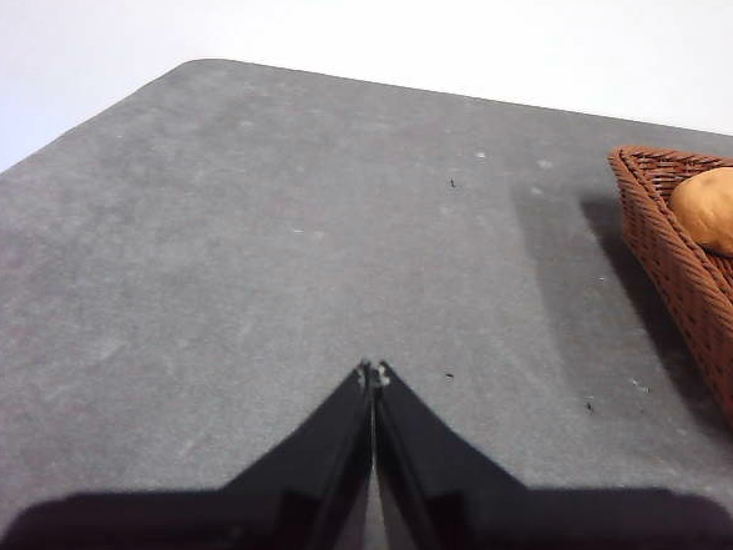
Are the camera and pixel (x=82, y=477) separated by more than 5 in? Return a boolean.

True

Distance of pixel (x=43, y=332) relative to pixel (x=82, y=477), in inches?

3.8

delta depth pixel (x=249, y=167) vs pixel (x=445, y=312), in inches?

5.2

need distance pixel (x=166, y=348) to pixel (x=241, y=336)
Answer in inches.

1.5

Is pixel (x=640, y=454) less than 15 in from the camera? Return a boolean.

True

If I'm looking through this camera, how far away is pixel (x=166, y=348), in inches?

11.5

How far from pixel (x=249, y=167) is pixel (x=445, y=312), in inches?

8.9

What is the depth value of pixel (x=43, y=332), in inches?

11.5

